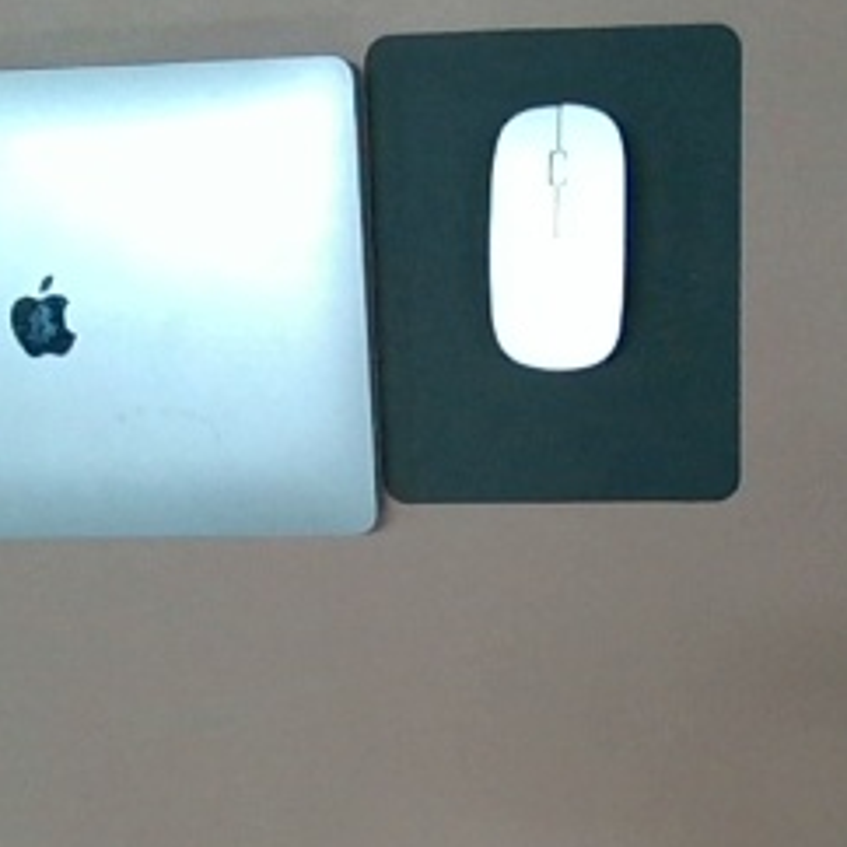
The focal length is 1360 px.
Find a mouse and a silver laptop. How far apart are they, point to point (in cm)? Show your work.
Mouse: at (561, 152), depth ≈ 58.9 cm
Silver laptop: at (47, 299), depth ≈ 61.8 cm
Offset across the image ≈ 24.2 cm
Depth offset = 61.8 - 58.9 = 2.9 cm
Distance = sqrt(offset across the image^2 + depth offset^2) = sqrt(24.2^2 + 2.9^2) = 24.4 cm
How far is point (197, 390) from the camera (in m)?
0.62
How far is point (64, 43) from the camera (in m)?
0.60
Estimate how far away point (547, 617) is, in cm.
63.8
